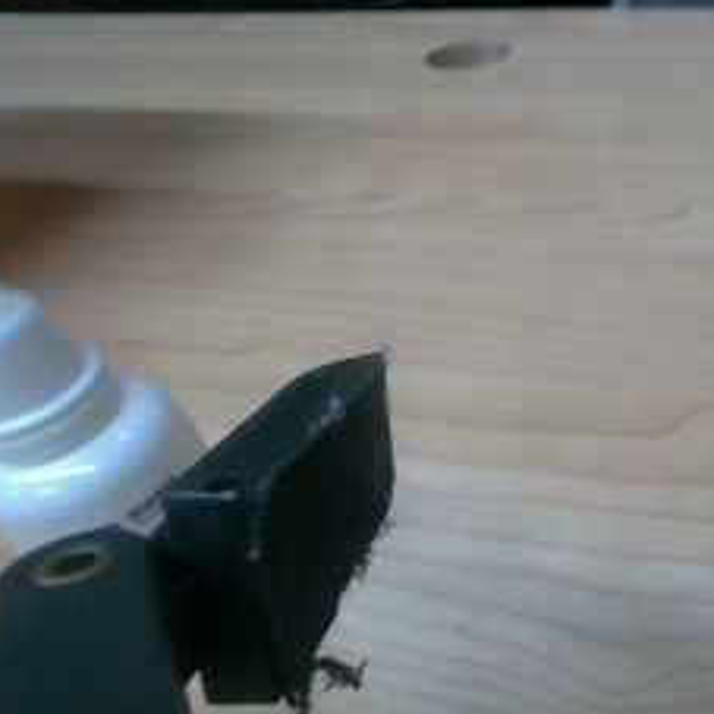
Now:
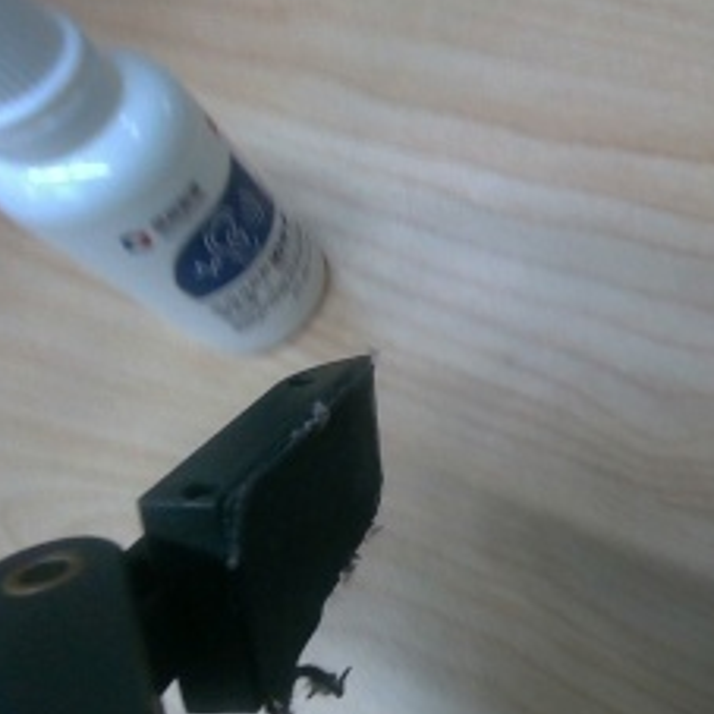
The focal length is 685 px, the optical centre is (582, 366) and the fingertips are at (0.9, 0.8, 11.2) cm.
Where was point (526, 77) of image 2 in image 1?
[461, 383]
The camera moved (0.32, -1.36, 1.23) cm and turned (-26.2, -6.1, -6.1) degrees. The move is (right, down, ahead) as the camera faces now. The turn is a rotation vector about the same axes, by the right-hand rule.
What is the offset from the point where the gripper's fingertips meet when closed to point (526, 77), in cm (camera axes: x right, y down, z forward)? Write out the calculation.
In image 1: (461, 383)
Lens distortion: small
Without the rotation = (461, 383) rotated by (26.2, 6.1, 6.1) degrees = (544, 41)
Shift in y = 41 - 77 = -36 px
Pixels from centre = 41 - 366 = -325 px
Depth = (focal length * move down - pixels from centre * move ahead) / shift = (685 * (-1.36) - (-325) * 1.23) / (-36) = (-931.6 - (-399.75)) / (-36) = -531.85 / (-36) = 14.8 cm
Right of the camera = (x - centre x) * depth / focal length = (526 - 582) * 14.8 / 685 = -1.2 cm
Down from the camera = (y - centre y) * depth / focal length = (77 - 366) * 14.8 / 685 = -6.2 cm
From the fingertips = (right, down, depth) - fingertips = (-1.2, -6.2, 14.8) - (0.9, 0.8, 11.2) = (-2.1, -7.0, 3.6) cm
Between the fingers? no
